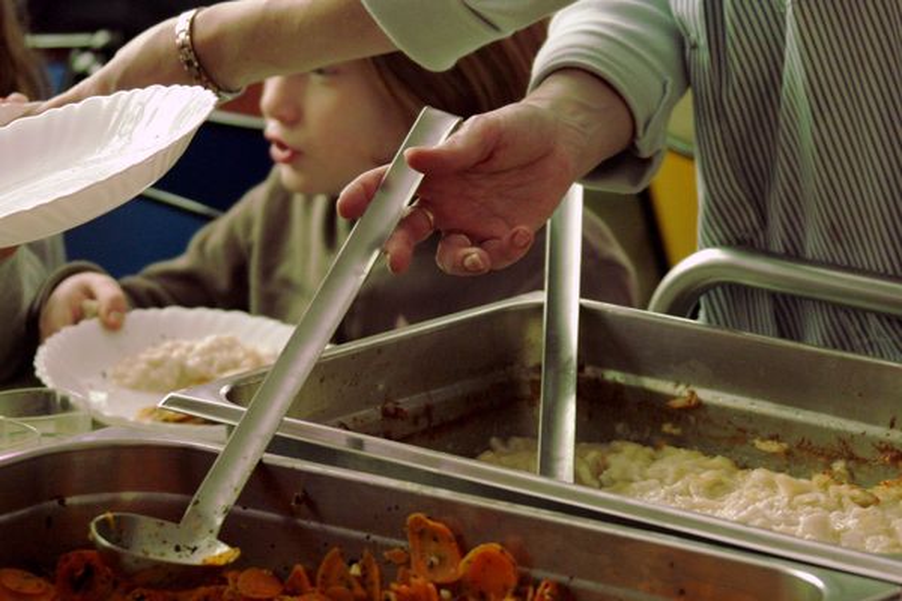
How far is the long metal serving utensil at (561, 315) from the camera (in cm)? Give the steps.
Opposite edges: (570, 188), (559, 482)
Real span ≈ 18.3 cm
Span in the image = √((570 − 559)² + (482 − 188)²) = 294 px
Focal length ≈ 2540 px
Distance from the camera = focal length × real span / span in the image = 2540 × 18.3 / 294 = 158.1 cm
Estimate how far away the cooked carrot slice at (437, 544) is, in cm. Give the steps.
Opposite edges: (434, 519), (434, 583)
Real span ≈ 3.3 cm
Span in the image = 583 − 519 = 64 px
Distance from the camera = focal length × real span / span in the image = 2540 × 3.3 / 64 = 131.0 cm
